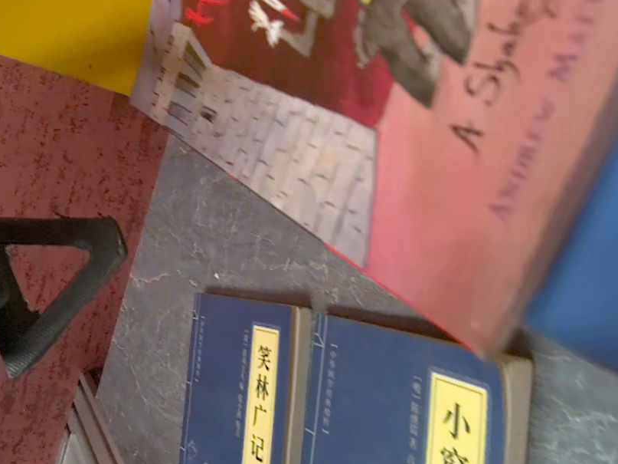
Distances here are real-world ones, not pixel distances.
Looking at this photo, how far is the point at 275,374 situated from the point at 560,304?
26.7 centimetres

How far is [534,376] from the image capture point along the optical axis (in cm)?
24.6

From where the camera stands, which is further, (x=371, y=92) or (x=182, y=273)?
(x=182, y=273)

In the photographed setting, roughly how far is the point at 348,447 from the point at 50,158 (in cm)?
40.7

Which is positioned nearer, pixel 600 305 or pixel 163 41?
pixel 600 305

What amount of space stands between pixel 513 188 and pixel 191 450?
0.376m

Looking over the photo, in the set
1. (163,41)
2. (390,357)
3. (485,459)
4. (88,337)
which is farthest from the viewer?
(88,337)

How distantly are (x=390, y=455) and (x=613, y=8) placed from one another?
0.778 feet

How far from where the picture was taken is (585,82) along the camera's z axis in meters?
0.092

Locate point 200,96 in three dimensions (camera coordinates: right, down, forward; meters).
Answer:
(-0.042, -0.047, 0.189)

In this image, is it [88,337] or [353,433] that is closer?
[353,433]

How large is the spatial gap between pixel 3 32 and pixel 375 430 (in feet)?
0.835

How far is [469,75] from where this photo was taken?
0.356 feet

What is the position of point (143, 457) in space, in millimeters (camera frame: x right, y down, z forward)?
(-161, 201, 482)

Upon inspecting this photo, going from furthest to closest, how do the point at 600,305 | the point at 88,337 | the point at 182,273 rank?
the point at 88,337 > the point at 182,273 > the point at 600,305

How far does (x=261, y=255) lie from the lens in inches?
15.45

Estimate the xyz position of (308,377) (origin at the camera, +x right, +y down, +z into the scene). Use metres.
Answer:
(-0.003, 0.088, 0.340)

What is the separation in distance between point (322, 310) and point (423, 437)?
3.93 inches

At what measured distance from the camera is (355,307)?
0.323 metres

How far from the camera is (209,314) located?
0.414 metres

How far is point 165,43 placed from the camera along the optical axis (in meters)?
0.215

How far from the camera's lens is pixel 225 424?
37.7 centimetres

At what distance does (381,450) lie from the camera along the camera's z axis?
28.5 cm
